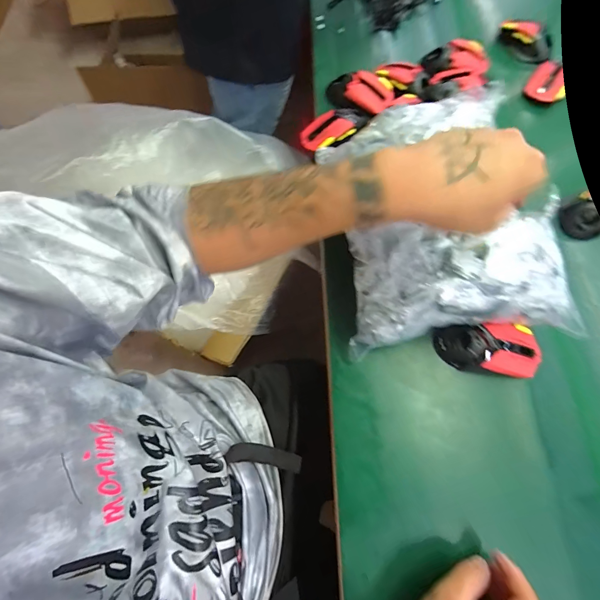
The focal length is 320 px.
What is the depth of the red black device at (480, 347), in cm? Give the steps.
Edge pixels: (435, 350), (541, 350)
True size ≈ 13.5 cm
Size in the image = 541 - 435 = 106 px
Depth = focal length × true size / size in the image = 320 × 13.5 / 106 = 40.8 cm
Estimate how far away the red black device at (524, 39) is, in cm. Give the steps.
Edge pixels: (498, 41), (552, 41)
True size ≈ 10.0 cm
Size in the image = 552 - 498 = 54 px
Depth = focal length × true size / size in the image = 320 × 10.0 / 54 = 59.3 cm
